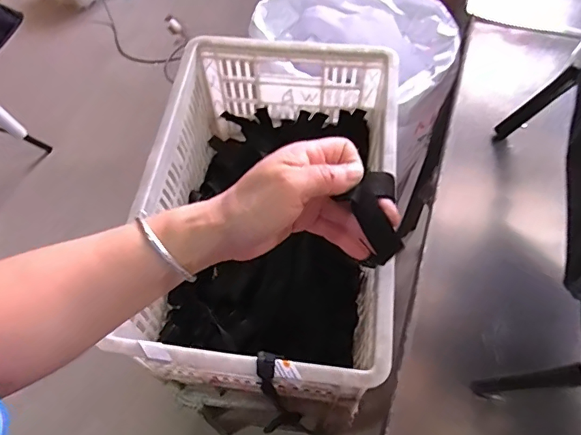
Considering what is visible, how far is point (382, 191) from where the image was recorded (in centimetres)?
36.6

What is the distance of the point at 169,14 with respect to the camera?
5.161 feet

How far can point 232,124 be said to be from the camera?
0.801m

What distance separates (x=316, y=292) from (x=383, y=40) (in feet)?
2.082

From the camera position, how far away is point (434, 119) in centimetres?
88.6

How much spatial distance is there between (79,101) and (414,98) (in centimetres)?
102.3

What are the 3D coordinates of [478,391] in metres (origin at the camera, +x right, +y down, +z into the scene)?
(0.202, 0.188, 0.529)

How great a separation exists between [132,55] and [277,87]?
940 mm

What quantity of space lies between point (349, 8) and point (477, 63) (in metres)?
0.317

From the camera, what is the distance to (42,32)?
4.490 ft

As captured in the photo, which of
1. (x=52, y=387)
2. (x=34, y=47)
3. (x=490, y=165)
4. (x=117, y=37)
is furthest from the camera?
(x=117, y=37)

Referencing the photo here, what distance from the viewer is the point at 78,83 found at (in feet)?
4.525

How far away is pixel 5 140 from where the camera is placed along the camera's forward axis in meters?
1.265

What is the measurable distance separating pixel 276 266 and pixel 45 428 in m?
0.771

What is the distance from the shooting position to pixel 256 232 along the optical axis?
1.058 feet

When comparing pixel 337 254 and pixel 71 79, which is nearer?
pixel 337 254

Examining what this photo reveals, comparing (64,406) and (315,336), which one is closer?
(315,336)

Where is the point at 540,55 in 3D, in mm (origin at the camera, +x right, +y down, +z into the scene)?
(389, -253, 768)

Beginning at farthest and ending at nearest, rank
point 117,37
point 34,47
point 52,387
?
point 117,37, point 34,47, point 52,387

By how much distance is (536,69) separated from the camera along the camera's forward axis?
0.759 metres

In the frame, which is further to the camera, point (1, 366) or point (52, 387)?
point (52, 387)

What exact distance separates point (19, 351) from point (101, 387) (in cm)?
91.2

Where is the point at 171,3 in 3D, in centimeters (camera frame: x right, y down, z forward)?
(-39.4, -71.0, 158.4)
